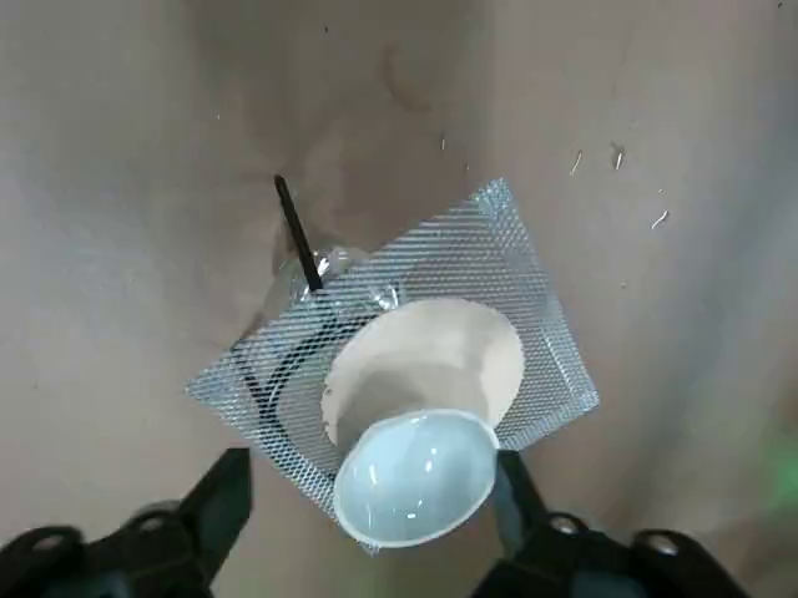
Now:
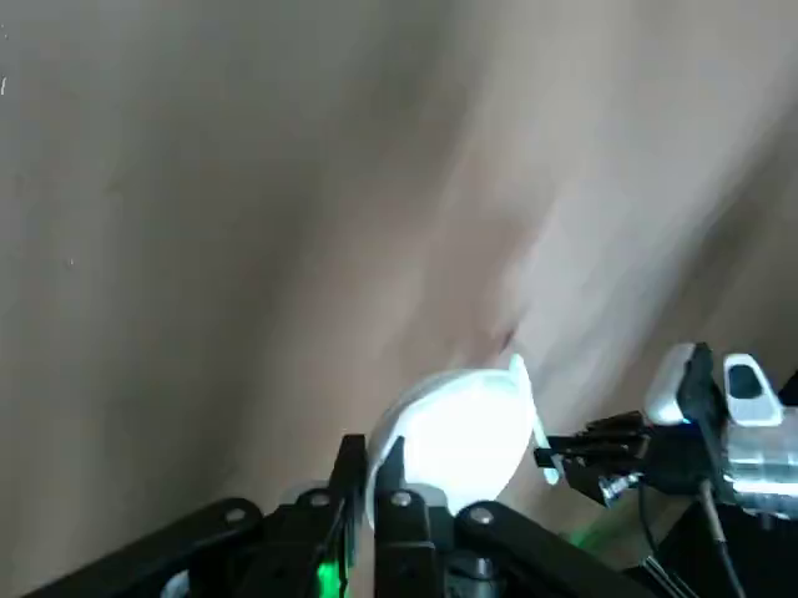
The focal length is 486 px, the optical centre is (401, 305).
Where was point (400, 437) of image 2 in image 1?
moved
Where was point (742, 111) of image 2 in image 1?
out of view
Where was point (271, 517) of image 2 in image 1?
on the gripper
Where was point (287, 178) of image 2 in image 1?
[773, 179]
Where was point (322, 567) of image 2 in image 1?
on the gripper
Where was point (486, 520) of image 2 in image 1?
on the gripper
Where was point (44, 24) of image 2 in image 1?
[653, 108]
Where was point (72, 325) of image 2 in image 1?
[615, 332]
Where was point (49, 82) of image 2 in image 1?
[646, 149]
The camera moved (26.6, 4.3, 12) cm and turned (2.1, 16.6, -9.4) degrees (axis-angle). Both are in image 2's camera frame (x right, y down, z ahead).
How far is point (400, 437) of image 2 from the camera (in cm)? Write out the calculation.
Match in image 1: it moved, so can't triangulate
Estimated depth ≈ 14.4 cm
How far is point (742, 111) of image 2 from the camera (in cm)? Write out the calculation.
Match in image 1: out of view, so can't triangulate
Estimated depth ≈ 54.8 cm
